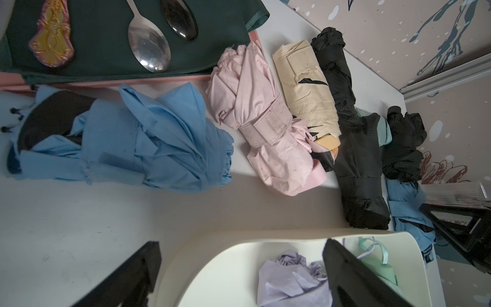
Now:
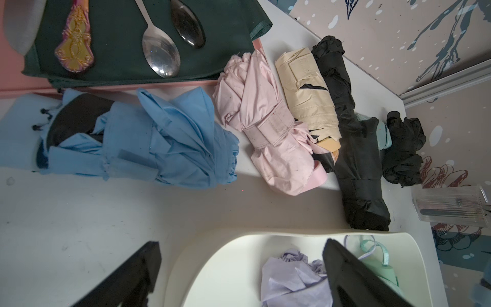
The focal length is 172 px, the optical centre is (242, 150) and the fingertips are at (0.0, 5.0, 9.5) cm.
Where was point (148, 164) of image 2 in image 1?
[133, 168]
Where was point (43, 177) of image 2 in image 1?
[19, 182]
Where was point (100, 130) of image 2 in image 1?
[78, 132]
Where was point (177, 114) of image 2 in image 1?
[163, 113]
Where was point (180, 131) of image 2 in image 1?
[167, 132]
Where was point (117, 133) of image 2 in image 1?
[98, 135]
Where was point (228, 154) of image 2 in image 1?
[221, 154]
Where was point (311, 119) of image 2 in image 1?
[310, 115]
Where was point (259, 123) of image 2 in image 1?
[255, 120]
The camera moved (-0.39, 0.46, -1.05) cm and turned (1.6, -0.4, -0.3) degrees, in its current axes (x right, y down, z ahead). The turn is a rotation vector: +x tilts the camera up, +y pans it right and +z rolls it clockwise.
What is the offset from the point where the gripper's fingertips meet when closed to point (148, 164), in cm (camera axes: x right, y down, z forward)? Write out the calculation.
Same point in image 1: (133, 168)
Lens distortion: small
Without the rotation = (133, 168) rotated by (-1.6, 0.4, 0.3) degrees = (134, 172)
Shift in x = 134 - 148 = -14 px
Pixels from centre = 134 - 242 = -108 px
Depth = (focal length * move right - pixels from centre * move ahead) / shift = (172 * (-0.39) - (-108) * (-1.05)) / (-14) = (-67.08 - 113.4) / (-14) = -180.48 / (-14) = 12.9 cm
Right of the camera = (x - centre x) * depth / focal length = (148 - 242) * 12.9 / 172 = -7.1 cm
Down from the camera = (y - centre y) * depth / focal length = (164 - 150) * 12.9 / 172 = 1.1 cm
Offset = (right, down, depth) - fingertips = (-7.1, 1.1, 12.9) - (0.0, 5.0, 9.5) = (-7.1, -3.9, 3.4) cm
Between the fingers? no
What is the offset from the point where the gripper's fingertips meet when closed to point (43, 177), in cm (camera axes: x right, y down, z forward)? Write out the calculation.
Same point in image 1: (19, 182)
Lens distortion: small
Without the rotation = (19, 182) rotated by (-1.6, 0.4, 0.3) degrees = (21, 186)
Shift in x = 21 - 43 = -22 px
Pixels from centre = 21 - 242 = -221 px
Depth = (focal length * move right - pixels from centre * move ahead) / shift = (172 * (-0.39) - (-221) * (-1.05)) / (-22) = (-67.08 - 232.05) / (-22) = -299.13 / (-22) = 13.6 cm
Right of the camera = (x - centre x) * depth / focal length = (43 - 242) * 13.6 / 172 = -15.7 cm
Down from the camera = (y - centre y) * depth / focal length = (177 - 150) * 13.6 / 172 = 2.1 cm
Offset = (right, down, depth) - fingertips = (-15.7, 2.1, 13.6) - (0.0, 5.0, 9.5) = (-15.7, -2.9, 4.1) cm
Between the fingers? no
